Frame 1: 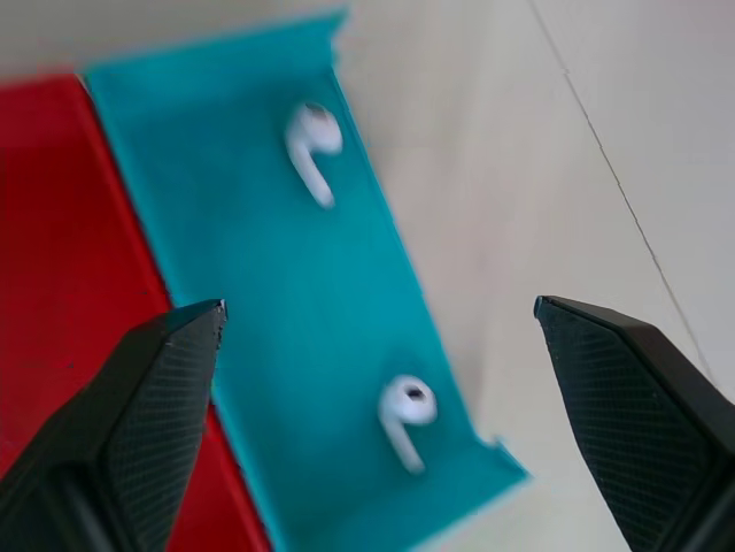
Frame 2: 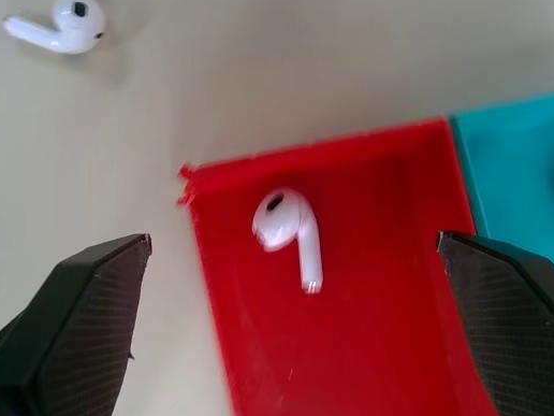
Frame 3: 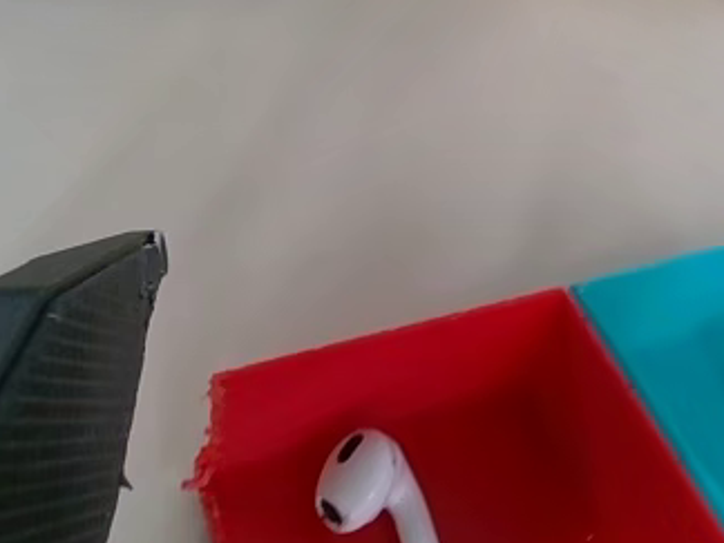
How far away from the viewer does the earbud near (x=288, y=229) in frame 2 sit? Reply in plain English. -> Maybe 14.5 centimeters.
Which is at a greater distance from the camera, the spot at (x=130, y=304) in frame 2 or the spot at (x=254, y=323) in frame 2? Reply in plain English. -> The farther one is the spot at (x=254, y=323) in frame 2.
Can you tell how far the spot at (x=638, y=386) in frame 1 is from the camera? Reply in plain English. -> Roughly 6.7 centimeters from the viewpoint.
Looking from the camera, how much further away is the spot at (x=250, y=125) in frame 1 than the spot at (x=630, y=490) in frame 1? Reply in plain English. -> Around 10.7 centimeters deeper.
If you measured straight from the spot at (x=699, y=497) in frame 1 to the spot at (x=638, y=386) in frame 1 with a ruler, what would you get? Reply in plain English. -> Around 1.6 centimeters, point to point.
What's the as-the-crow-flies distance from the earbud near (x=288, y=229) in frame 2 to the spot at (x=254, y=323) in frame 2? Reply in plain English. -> I'd say 4.0 centimeters.
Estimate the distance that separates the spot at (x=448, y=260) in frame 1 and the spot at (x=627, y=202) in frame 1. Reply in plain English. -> Close to 11.5 centimeters.
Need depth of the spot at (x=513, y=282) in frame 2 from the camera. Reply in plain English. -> Approximately 7.3 centimeters.
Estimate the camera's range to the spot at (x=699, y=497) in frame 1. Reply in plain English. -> 5.7 centimeters or so.
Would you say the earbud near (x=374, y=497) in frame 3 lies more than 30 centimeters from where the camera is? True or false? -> False.
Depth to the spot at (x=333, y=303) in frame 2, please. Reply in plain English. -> Depth: 15.9 centimeters.
